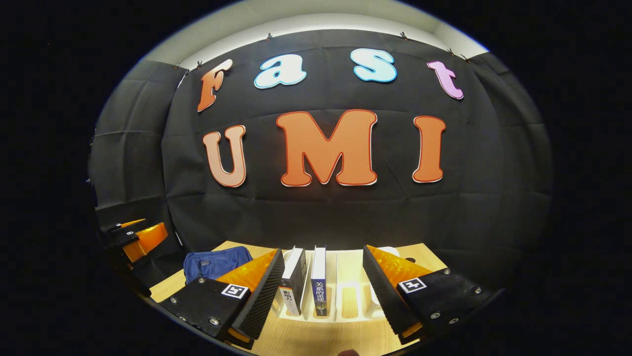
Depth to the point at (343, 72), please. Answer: approximately 18.2 inches
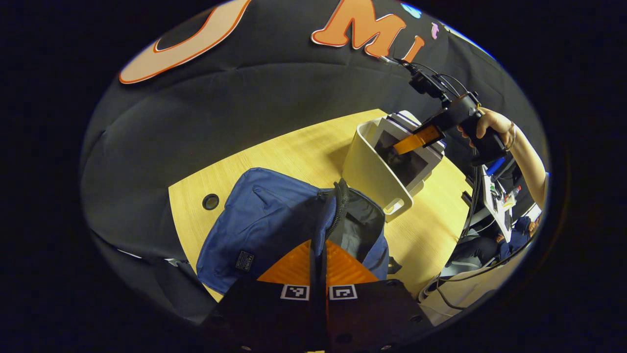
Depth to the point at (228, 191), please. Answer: approximately 16.6 inches
